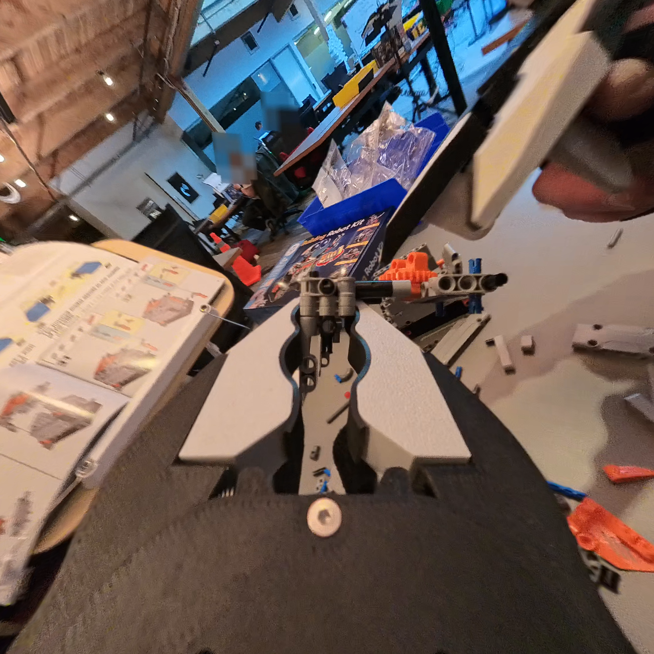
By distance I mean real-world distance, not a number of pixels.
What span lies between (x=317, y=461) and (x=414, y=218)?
0.899ft

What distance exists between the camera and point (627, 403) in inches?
7.35

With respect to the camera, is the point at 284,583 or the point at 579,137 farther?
the point at 579,137

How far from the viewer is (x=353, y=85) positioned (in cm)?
224.7

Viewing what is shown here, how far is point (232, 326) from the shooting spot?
1.44 metres

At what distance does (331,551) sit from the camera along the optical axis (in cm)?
4.5

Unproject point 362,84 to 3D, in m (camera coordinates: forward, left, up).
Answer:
(2.259, -0.296, 1.993)

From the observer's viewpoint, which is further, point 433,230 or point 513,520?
point 433,230

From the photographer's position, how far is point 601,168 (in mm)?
102

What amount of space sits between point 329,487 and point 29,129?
7135 millimetres

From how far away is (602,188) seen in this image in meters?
0.11

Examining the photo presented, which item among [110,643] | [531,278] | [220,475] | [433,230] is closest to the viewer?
[110,643]

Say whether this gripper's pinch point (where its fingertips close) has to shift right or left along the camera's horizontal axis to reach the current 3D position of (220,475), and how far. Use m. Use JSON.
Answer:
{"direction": "left", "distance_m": 0.023}

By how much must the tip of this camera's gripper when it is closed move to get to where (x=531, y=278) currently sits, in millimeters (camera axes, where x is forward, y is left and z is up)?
(142, -219, 37)

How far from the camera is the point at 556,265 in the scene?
0.936 ft

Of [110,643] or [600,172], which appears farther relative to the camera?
[600,172]

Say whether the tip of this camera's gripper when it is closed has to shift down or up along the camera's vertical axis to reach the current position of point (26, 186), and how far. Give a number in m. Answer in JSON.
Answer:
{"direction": "up", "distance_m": 2.485}

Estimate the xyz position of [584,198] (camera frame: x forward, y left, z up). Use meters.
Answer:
(0.150, -0.141, 0.070)

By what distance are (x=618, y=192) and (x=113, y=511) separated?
0.19 metres

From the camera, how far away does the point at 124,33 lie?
4.26m

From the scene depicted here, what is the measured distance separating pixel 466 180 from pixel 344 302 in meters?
0.13

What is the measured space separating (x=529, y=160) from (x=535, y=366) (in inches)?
8.18

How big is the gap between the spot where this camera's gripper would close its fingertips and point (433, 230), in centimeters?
38.9

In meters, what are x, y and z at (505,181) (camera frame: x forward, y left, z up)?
(0.090, -0.059, 0.048)

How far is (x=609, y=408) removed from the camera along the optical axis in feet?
0.63

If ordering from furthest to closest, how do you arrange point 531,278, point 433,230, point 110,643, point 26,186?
1. point 26,186
2. point 433,230
3. point 531,278
4. point 110,643

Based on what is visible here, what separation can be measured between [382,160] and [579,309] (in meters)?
0.46
